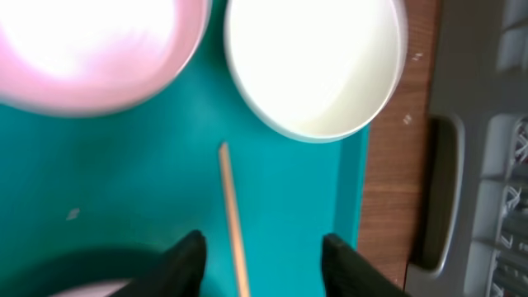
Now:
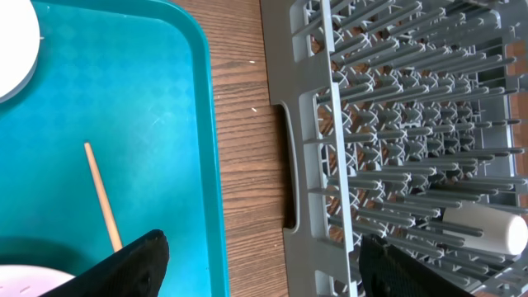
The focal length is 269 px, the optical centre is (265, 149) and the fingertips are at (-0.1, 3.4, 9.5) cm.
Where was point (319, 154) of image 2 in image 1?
[503, 199]
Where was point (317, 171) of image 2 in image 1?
[494, 217]
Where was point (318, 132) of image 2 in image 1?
[509, 169]
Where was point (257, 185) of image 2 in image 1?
[392, 209]
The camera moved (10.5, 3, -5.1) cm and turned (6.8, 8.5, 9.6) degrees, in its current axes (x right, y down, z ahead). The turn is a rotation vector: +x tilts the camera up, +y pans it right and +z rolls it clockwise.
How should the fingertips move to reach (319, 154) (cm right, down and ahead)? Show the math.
Match in image 1: (503, 199)
Lens distortion: small
With the camera's turn undone = (503, 199) rotated by (-6.8, -8.5, -9.6) degrees = (450, 191)
Shift in x = 450 - 319 = 131 px
Pixels from centre = 450 - 265 = 185 px
Depth = (focal length * move right - pixels from centre * move ahead) / shift = (269 * 10.5 - 185 * (-5.1)) / 131 = (2824.5 - (-943.5)) / 131 = 3768 / 131 = 28.8 cm
Right of the camera = (x - centre x) * depth / focal length = (319 - 265) * 28.8 / 269 = 5.8 cm
Down from the camera = (y - centre y) * depth / focal length = (154 - 149) * 28.8 / 269 = 0.5 cm
Offset = (right, down, depth) - fingertips = (5.8, 0.5, 28.8) - (-0.1, 3.4, 9.5) = (5.9, -2.9, 19.3) cm
Between the fingers? no
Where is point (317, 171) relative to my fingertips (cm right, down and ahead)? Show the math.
Match in image 1: (494, 217)
Lens distortion: small
With the camera's turn undone = (494, 217) rotated by (-6.8, -8.5, -9.6) degrees = (447, 209)
Shift in x = 447 - 317 = 130 px
Pixels from centre = 447 - 265 = 182 px
Depth = (focal length * move right - pixels from centre * move ahead) / shift = (269 * 10.5 - 182 * (-5.1)) / 130 = (2824.5 - (-928.2)) / 130 = 3752.7 / 130 = 28.9 cm
Right of the camera = (x - centre x) * depth / focal length = (317 - 265) * 28.9 / 269 = 5.6 cm
Down from the camera = (y - centre y) * depth / focal length = (171 - 149) * 28.9 / 269 = 2.4 cm
Offset = (right, down, depth) - fingertips = (5.6, 2.4, 28.9) - (-0.1, 3.4, 9.5) = (5.7, -1.0, 19.4) cm
Between the fingers? no
